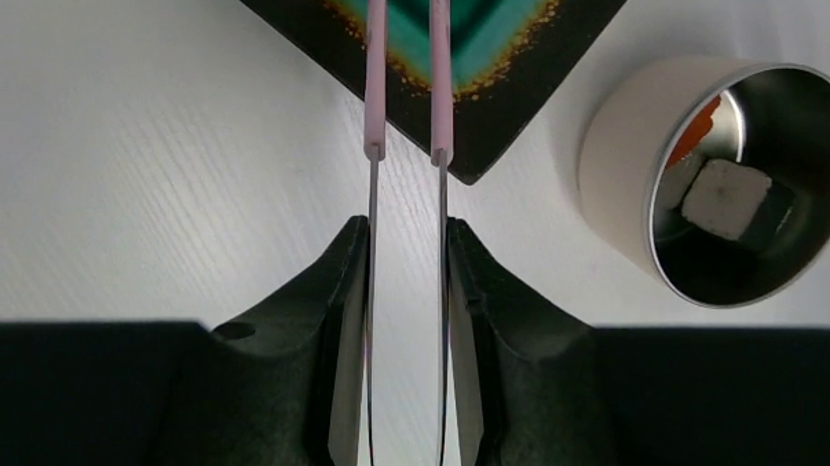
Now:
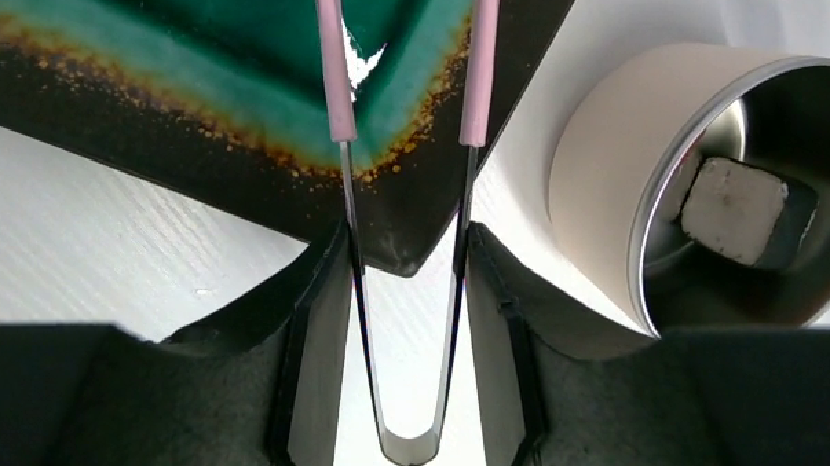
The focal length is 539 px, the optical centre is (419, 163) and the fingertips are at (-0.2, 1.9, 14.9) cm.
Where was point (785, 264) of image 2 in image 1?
[762, 248]
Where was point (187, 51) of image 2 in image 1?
out of view
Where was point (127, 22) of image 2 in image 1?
out of view
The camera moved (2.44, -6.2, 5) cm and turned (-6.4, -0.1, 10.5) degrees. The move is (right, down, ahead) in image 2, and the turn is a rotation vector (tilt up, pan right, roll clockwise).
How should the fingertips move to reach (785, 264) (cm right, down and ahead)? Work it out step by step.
In image 1: (762, 248)
Lens distortion: small
Corrected for the turn = (762, 248) rotated by (6.4, 0.1, -10.5) degrees = (766, 124)
Parallax in y = 124 − 264 = -140 px
Pixels from centre = 124 − 163 = -39 px
Depth = (focal length × move down − pixels from centre × move ahead) ÷ parallax = (539 × (-6.2) − (-39) × 5) ÷ (-140) = (-3341.8 − (-195)) ÷ (-140) = -3146.8 ÷ (-140) = 22.5 cm
Right of the camera ≈ 15.5 cm
Down from the camera ≈ 4.3 cm
Offset = (right, down, depth) − fingertips = (15.5, 4.3, 22.5) − (-0.2, 1.9, 14.9) = (15.7, 2.4, 7.6) cm
Would closing now pinch that exact spot? no
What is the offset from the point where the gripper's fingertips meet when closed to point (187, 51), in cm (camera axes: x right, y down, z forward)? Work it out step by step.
In image 1: out of view, so can't triangulate
Depth ≈ 16.0 cm
Right of the camera = (x − centre x) × depth ÷ focal length = (187 − 419) × 16.0 ÷ 539 = -6.9 cm
Down from the camera = (y − centre y) × depth ÷ focal length = (51 − 163) × 16.0 ÷ 539 = -3.3 cm
Offset = (right, down, depth) − fingertips = (-6.9, -3.3, 16.0) − (-0.2, 1.9, 14.9) = (-6.7, -5.2, 1.1) cm
Would closing now pinch that exact spot? no
